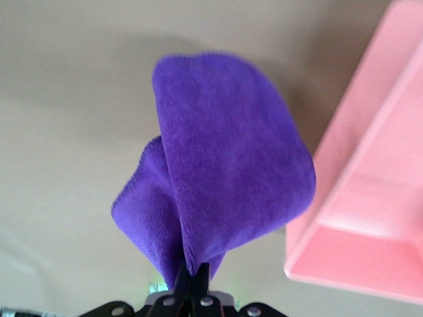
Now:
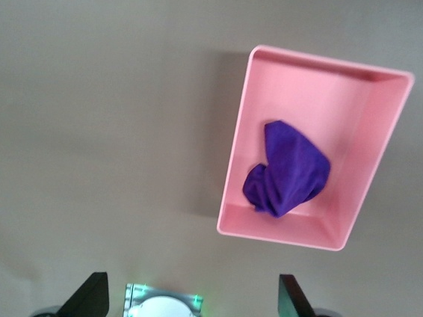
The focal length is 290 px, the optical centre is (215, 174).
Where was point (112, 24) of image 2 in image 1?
out of view
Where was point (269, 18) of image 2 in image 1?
out of view
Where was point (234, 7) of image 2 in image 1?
out of view
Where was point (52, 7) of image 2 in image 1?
out of view
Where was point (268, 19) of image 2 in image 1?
out of view
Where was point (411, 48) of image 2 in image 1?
out of view
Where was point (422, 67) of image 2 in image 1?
out of view
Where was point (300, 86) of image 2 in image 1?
out of view
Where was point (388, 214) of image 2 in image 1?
out of view
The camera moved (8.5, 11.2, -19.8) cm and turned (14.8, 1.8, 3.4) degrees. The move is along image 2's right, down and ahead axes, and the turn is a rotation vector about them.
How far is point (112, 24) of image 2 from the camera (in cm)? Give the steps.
Same point in image 1: out of view, so can't triangulate
Depth ≈ 48.2 cm
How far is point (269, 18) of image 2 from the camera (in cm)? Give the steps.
Same point in image 1: out of view, so can't triangulate
Depth ≈ 47.2 cm
